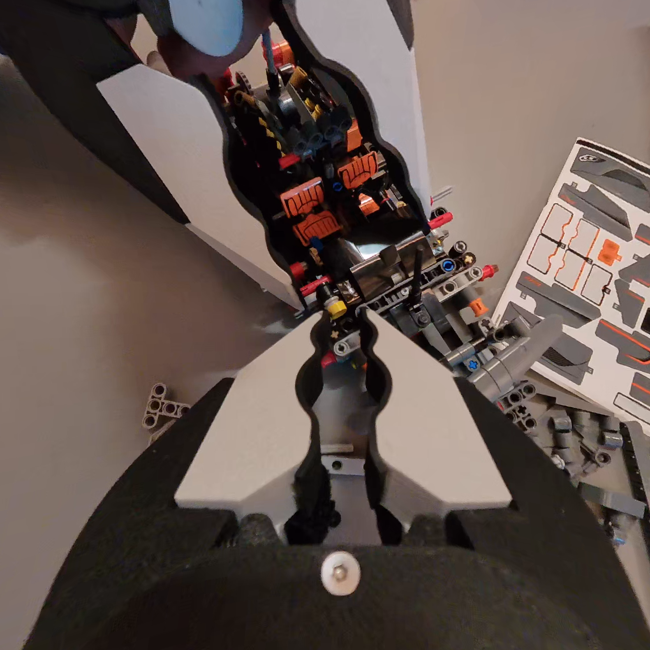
estimated depth of the spot at pixel column 151, row 231: 0.208m.
viewer distance to the spot at pixel column 610, row 420: 0.165m.
distant one of the spot at pixel column 431, row 569, the spot at pixel column 506, row 316: The spot at pixel column 506, row 316.
Distance (the spot at pixel column 610, row 420, the spot at pixel column 602, row 222): 0.123m.
nearest to cam (the spot at pixel column 602, row 222|the spot at pixel column 225, row 32): The spot at pixel column 225, row 32.
camera depth of the spot at pixel column 244, row 100: 0.176m.
d(the spot at pixel column 506, row 316, the spot at pixel column 225, row 32): 0.178m.
